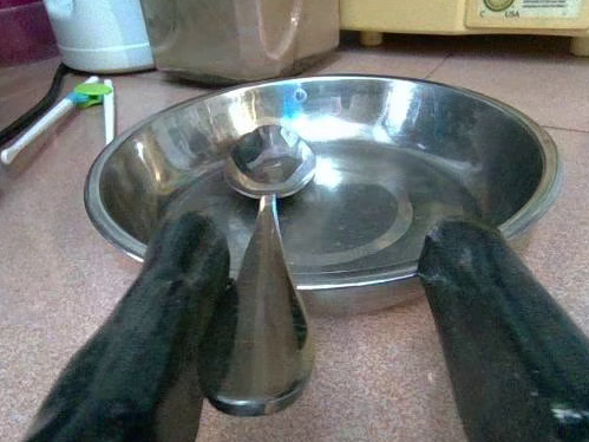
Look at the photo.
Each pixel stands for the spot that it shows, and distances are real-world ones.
[request] I want to know how far the point at (480, 300) is from the point at (471, 108).
[reply] 151 mm
[request] How far from the camera would you say the point at (138, 311) is?
[reply] 71 mm
[request] How much distance lies between the point at (436, 305) and the point at (551, 5), point to point?
[reply] 287 mm
[request] Nearer to camera: the point at (551, 5), or the point at (480, 300)?
[reply] the point at (480, 300)
[request] What distance is there between the point at (138, 311) and the point at (321, 109)?
[reply] 184 mm
[request] How far does the camera sit from the point at (436, 305)?
[reply] 98 mm
